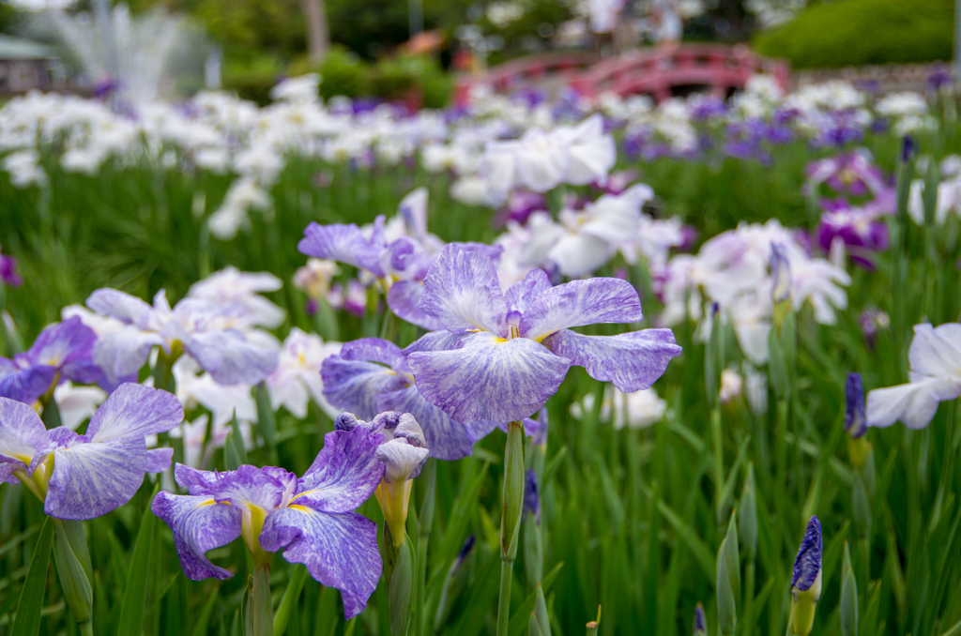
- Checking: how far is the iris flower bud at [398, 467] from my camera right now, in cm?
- About 51.3 centimetres
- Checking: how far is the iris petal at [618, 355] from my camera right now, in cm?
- About 53.3 centimetres
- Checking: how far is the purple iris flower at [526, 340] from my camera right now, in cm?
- About 51.2 centimetres
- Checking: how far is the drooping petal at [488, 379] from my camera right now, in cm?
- About 49.8 centimetres
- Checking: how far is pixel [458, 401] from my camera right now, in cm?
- About 49.7 centimetres
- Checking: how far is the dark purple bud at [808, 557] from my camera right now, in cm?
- About 56.2 centimetres
